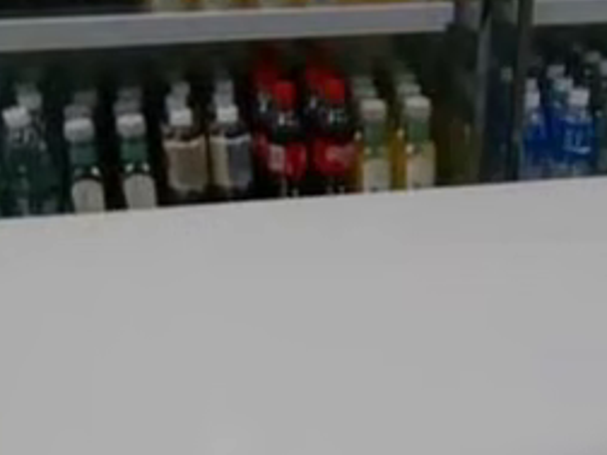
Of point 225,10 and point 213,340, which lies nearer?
point 213,340

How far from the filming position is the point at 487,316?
31.8 cm

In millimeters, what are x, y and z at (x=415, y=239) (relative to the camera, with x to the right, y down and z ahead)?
(54, 6, 377)

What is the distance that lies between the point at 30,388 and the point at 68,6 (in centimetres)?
91.9

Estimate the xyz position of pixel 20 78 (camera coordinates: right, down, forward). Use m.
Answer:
(-0.441, -0.230, 1.327)

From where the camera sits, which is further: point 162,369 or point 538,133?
point 538,133

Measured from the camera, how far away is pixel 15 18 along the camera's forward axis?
108.4 centimetres

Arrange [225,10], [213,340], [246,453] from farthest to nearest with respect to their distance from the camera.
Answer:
1. [225,10]
2. [213,340]
3. [246,453]

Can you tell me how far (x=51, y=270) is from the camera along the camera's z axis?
0.37m

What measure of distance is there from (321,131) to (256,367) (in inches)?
37.40

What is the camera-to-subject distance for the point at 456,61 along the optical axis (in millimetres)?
1179

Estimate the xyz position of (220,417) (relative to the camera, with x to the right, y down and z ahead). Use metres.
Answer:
(-0.028, 0.066, 0.273)

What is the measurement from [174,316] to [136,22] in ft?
2.77

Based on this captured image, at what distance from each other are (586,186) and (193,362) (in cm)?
23.9

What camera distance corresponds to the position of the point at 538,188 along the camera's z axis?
1.376 ft

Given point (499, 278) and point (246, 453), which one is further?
point (499, 278)

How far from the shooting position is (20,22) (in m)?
1.08

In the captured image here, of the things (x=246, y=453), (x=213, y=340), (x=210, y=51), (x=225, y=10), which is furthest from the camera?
(x=210, y=51)

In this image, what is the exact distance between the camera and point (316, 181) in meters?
1.27

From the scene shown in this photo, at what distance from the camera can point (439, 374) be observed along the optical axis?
0.29 meters

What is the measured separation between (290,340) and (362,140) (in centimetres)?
96.0

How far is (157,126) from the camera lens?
1.27 metres

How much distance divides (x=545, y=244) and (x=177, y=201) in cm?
93.7
